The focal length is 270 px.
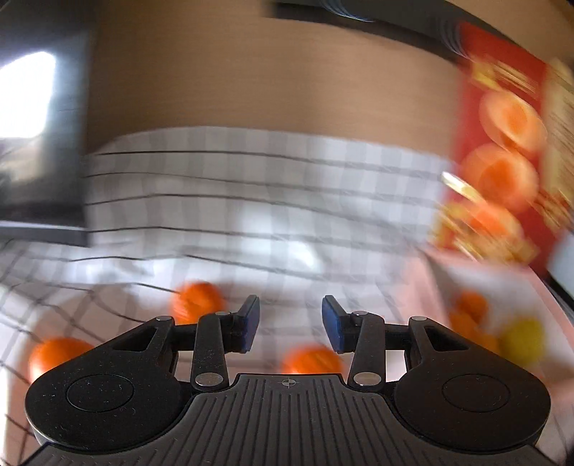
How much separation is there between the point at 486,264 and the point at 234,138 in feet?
1.12

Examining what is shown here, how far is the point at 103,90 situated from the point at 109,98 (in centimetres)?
1.6

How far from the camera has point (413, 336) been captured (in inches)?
3.15

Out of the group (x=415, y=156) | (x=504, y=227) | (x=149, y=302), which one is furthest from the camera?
(x=415, y=156)

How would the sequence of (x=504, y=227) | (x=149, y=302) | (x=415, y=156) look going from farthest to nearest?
(x=415, y=156) > (x=504, y=227) > (x=149, y=302)

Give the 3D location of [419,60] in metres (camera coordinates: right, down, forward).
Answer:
(0.168, -0.227, 0.259)

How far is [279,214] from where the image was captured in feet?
0.89

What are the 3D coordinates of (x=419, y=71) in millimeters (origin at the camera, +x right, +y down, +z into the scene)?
(169, -212, 266)

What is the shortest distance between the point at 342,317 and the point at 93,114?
359 millimetres

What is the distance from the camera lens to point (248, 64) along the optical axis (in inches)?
10.14

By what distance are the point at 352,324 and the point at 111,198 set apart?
0.28 meters

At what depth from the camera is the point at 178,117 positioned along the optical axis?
0.906 ft

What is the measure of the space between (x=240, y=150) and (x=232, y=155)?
12 millimetres

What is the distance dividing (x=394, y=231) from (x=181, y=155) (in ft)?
0.88

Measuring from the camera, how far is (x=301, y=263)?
27.1 cm

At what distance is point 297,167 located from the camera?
316 mm

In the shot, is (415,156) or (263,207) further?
(415,156)

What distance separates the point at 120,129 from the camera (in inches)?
10.51

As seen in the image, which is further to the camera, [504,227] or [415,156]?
[415,156]

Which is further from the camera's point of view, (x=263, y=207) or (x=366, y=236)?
(x=366, y=236)

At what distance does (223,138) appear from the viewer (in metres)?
0.29

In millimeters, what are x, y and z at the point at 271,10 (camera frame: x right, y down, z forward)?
(-19, -260, 226)

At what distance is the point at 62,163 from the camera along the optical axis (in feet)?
0.50
